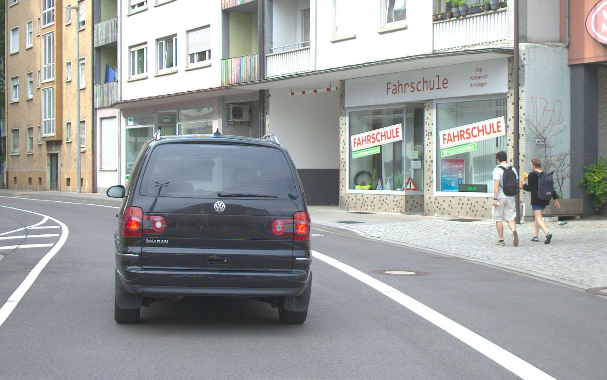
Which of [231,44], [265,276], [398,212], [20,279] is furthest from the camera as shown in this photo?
[231,44]

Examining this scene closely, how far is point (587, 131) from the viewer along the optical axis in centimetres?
2499

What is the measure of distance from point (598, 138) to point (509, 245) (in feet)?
20.9

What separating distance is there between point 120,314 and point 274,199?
1693mm

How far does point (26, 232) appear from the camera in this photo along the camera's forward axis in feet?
66.2

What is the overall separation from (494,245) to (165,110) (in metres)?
26.0

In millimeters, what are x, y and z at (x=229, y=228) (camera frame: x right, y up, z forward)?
(-579, -336, 8764)

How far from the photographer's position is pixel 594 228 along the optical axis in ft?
72.0

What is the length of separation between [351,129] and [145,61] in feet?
58.1

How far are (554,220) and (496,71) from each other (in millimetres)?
6686

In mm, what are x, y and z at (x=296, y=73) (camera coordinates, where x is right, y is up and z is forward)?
(-150, 3274, 31697)

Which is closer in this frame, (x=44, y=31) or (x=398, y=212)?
(x=398, y=212)

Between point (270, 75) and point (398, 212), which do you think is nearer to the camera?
point (398, 212)

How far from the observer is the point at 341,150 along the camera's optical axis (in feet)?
120

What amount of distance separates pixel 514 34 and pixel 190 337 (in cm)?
1783

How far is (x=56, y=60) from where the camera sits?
56.3 meters

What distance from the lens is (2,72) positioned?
6663cm

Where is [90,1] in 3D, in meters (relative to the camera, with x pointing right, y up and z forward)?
(-9.76, 8.50, 50.19)

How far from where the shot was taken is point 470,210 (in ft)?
87.5

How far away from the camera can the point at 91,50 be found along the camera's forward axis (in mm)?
51647

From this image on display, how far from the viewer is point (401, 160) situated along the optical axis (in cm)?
3071

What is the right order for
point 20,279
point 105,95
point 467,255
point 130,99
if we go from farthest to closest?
point 105,95
point 130,99
point 467,255
point 20,279

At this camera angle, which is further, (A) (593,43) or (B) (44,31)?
(B) (44,31)
